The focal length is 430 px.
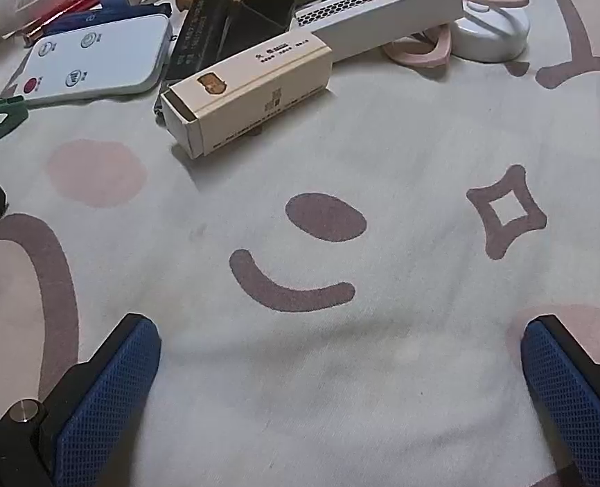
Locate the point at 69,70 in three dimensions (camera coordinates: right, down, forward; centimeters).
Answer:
(-10.9, -7.6, 16.5)

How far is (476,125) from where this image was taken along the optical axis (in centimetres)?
14.0

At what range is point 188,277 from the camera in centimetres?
11.7

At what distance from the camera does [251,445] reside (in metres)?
0.093

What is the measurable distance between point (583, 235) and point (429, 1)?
102mm

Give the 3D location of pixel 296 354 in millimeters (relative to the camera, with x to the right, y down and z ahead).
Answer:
(-1, 27, 104)

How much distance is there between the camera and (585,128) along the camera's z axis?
0.137 m

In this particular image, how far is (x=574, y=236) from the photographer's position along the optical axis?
4.48 inches

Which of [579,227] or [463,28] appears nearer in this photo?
[579,227]

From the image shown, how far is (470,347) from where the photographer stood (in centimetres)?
10.0

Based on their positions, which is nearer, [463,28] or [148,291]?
[148,291]

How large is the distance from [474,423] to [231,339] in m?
0.063

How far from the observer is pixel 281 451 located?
0.092m

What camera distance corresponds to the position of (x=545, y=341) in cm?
8.8

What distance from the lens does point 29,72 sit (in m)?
0.171

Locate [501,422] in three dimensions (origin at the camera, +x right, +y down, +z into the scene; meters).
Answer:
(0.047, 0.045, 0.089)

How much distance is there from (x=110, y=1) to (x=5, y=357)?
19.5 centimetres

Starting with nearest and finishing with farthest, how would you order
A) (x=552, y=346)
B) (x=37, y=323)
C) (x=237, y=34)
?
(x=552, y=346) < (x=37, y=323) < (x=237, y=34)

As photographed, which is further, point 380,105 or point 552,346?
point 380,105

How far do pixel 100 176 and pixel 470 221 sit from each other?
123 mm

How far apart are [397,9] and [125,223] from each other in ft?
0.404

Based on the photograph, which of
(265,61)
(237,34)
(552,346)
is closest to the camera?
(552,346)

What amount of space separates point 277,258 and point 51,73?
14.8 centimetres
